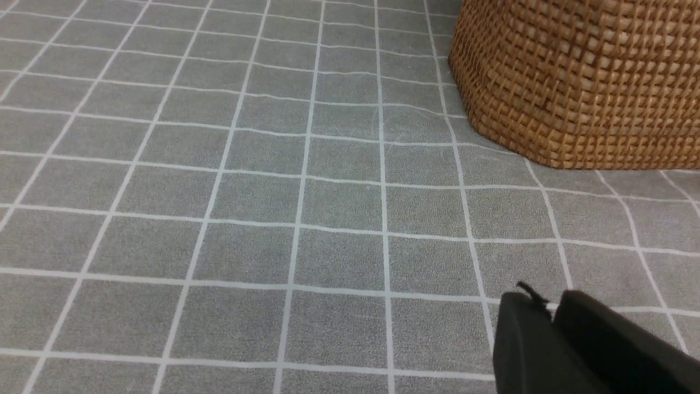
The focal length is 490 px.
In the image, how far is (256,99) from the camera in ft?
1.096

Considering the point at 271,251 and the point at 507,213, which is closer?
the point at 271,251

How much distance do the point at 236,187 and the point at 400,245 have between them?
9.6cm

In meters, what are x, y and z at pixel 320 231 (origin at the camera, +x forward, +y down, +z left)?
(0.258, 0.015, 0.017)

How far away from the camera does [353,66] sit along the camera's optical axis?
0.380 metres

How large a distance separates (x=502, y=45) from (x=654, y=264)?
152mm

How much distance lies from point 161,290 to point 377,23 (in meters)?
0.306

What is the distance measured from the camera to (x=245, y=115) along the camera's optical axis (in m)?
0.320

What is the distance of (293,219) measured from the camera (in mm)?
261

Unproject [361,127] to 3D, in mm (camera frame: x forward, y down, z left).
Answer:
(326, -50, -6)

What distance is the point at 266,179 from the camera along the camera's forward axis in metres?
0.281

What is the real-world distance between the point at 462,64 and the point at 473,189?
112 mm

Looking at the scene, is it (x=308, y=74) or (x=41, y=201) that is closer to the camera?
(x=41, y=201)

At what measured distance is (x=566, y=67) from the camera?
27.9 centimetres

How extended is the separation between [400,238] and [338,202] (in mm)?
41

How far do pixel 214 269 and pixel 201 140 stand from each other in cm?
9.7

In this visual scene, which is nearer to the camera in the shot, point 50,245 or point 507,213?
point 50,245

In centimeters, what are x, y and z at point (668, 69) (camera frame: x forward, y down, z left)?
(27.4, -7.4, -17.5)

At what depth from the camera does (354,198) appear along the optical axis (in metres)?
0.278

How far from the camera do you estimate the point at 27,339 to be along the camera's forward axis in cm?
20.0

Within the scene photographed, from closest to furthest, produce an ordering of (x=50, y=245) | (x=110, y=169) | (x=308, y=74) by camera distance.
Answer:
(x=50, y=245), (x=110, y=169), (x=308, y=74)

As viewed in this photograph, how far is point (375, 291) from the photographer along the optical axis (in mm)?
236

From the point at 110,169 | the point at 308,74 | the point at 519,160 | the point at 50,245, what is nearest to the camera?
the point at 50,245
